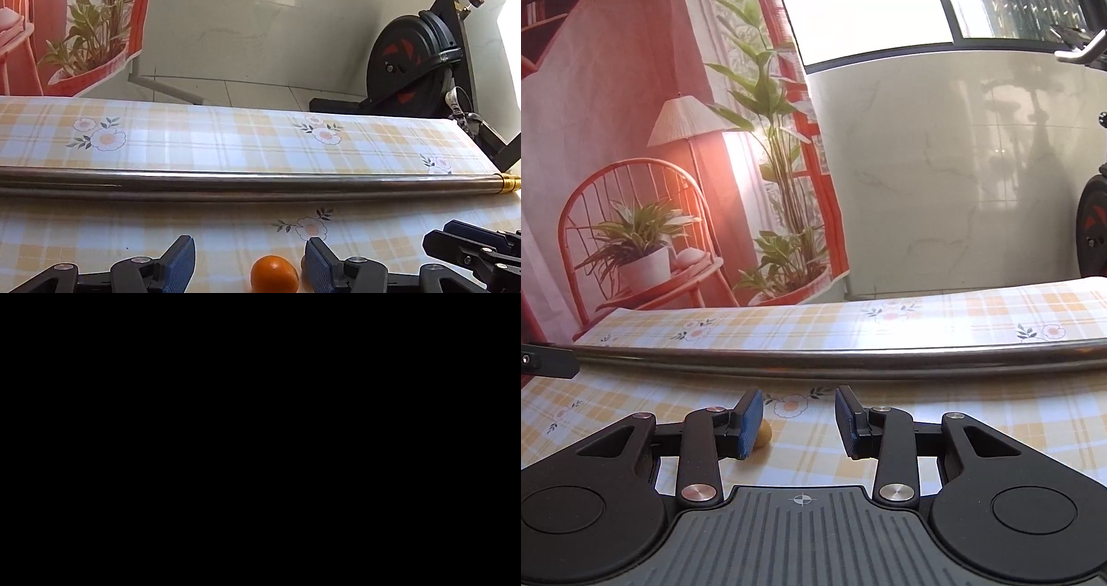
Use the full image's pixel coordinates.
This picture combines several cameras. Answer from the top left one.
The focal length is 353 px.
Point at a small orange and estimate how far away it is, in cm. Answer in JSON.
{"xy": [275, 279], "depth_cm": 24.0}
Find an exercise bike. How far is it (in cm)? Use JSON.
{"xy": [420, 64], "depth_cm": 108.6}
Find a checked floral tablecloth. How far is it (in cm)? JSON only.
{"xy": [68, 229], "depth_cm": 26.1}
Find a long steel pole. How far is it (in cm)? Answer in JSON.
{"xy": [209, 184], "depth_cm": 30.4}
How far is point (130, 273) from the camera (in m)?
0.092
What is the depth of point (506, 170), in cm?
79.4
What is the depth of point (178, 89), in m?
1.344
